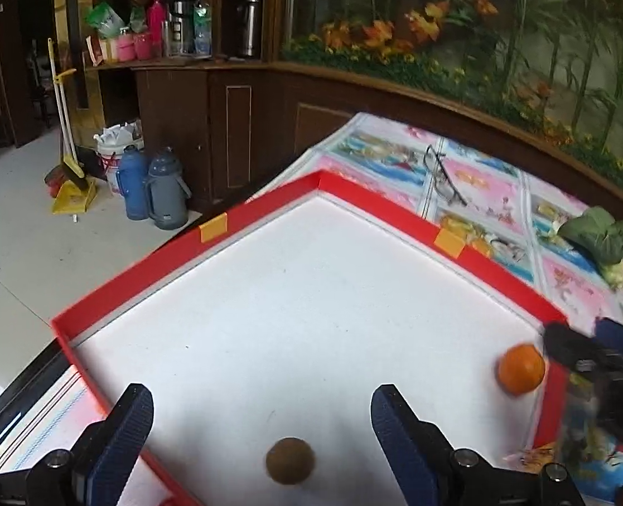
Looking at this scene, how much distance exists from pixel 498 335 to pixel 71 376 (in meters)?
0.283

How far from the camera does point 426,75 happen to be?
107.2 cm

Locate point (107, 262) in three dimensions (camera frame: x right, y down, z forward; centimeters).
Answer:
(-85.4, 2.0, 127.1)

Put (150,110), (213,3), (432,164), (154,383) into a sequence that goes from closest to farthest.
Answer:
(154,383) < (432,164) < (213,3) < (150,110)

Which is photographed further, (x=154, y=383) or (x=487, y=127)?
(x=487, y=127)

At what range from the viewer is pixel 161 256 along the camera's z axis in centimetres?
19.3

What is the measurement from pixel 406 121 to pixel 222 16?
2.724ft

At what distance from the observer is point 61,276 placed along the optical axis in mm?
1169

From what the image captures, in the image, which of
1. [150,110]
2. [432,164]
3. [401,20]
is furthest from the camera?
[150,110]

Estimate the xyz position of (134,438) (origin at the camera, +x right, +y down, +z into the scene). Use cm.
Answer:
(-5.1, 5.4, 8.0)

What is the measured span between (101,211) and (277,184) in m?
1.602

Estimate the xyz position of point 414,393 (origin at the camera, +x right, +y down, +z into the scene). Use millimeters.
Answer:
(60, 76, 177)

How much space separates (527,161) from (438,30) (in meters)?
0.531

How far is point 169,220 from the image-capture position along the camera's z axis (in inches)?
56.43

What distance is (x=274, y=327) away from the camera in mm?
195

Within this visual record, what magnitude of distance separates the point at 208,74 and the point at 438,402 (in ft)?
4.310

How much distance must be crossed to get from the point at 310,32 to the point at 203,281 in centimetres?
129.0

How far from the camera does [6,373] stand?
2.591 feet

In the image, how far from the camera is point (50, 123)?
8.662 feet

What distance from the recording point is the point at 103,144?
4.707ft

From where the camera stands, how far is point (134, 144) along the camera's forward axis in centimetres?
134.4

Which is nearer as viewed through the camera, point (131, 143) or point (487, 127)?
point (487, 127)

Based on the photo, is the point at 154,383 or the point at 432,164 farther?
the point at 432,164
